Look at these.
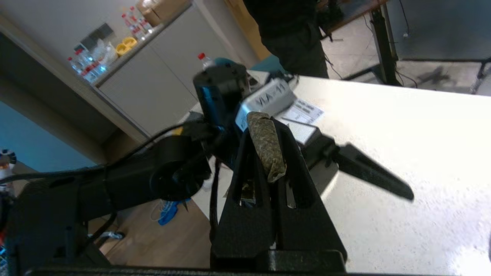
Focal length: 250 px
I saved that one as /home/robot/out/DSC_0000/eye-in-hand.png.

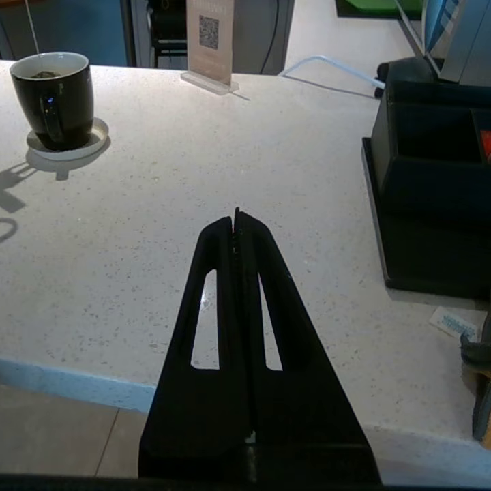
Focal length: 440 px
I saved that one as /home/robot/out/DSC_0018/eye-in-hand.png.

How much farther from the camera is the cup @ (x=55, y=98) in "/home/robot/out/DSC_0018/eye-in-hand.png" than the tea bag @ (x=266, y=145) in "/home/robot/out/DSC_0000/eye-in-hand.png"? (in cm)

37.5 centimeters

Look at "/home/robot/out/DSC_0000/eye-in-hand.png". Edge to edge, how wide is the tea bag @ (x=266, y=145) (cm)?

roughly 1.0 centimeters

